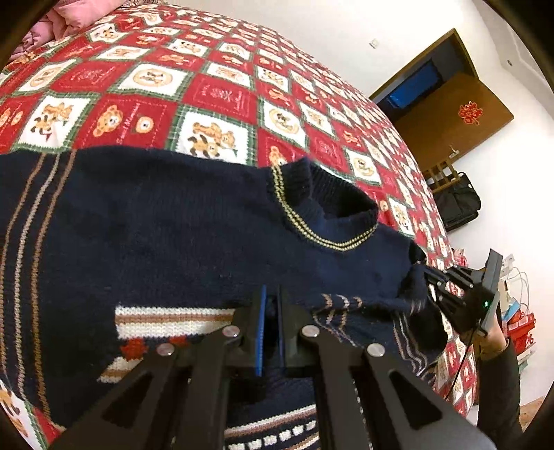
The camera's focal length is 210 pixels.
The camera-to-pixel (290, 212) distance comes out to 19.7 centimeters.
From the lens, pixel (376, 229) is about 27.2 centimeters away.
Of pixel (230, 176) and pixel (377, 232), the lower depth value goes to pixel (230, 176).
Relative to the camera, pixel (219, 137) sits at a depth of 20.0 centimeters.
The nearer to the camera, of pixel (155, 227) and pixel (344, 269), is pixel (155, 227).
